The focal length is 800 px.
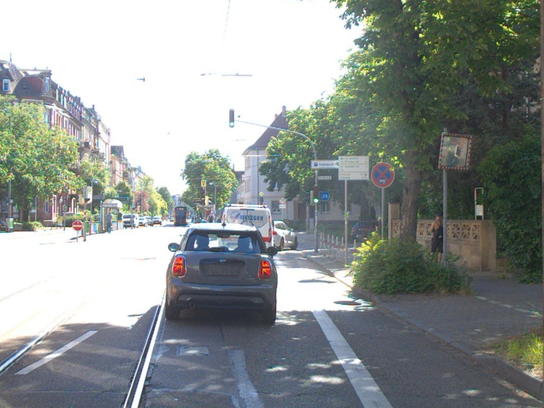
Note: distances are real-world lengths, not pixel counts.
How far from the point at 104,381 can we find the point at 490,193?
1381cm

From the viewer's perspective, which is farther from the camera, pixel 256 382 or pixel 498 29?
pixel 498 29

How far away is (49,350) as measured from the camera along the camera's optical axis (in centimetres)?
903

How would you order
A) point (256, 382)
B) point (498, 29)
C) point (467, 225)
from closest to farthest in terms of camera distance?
point (256, 382)
point (498, 29)
point (467, 225)

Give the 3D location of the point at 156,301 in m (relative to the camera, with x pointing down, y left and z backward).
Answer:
(1.71, 2.13, -14.63)

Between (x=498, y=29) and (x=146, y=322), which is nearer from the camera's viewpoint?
(x=146, y=322)

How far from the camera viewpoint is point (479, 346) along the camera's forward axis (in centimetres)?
1017

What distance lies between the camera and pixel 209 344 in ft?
31.8

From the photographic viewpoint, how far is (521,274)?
19.9 meters

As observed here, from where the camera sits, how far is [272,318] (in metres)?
11.9

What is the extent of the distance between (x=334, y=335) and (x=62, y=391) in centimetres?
490

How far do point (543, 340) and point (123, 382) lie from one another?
4.95 m

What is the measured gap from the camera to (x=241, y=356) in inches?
356

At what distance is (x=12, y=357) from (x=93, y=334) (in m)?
1.75

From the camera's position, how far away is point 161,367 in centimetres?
823

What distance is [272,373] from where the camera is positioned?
8110mm

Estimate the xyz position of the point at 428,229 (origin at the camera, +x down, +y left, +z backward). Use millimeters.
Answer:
(865, -5547, -28499)

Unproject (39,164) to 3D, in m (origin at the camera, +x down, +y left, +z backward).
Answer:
(-3.57, 22.36, -75.86)

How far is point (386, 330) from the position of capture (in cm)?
1183

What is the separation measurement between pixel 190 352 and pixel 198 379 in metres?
1.59

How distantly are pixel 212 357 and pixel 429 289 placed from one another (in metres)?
9.08

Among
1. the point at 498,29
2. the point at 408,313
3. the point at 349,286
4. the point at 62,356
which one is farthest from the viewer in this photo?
the point at 349,286

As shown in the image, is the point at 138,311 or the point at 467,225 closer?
the point at 138,311
